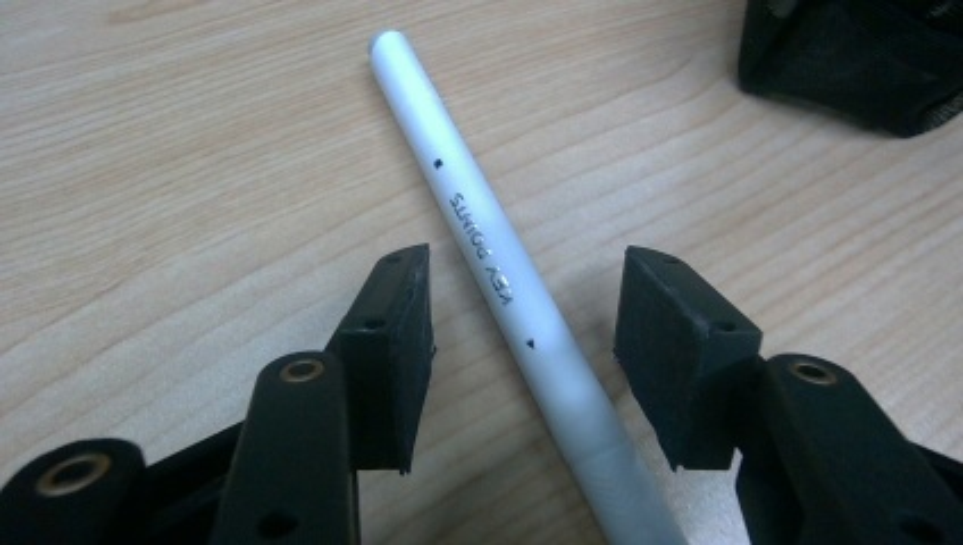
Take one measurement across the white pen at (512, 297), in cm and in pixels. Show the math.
True size ~ 1.2 cm
Opposite edges: (491, 308), (542, 282)
Apparent size = sqrt((542 - 491)**2 + (308 - 282)**2) = 57 px
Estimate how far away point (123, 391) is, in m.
0.104
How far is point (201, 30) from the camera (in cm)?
14.8
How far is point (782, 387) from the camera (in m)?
0.063
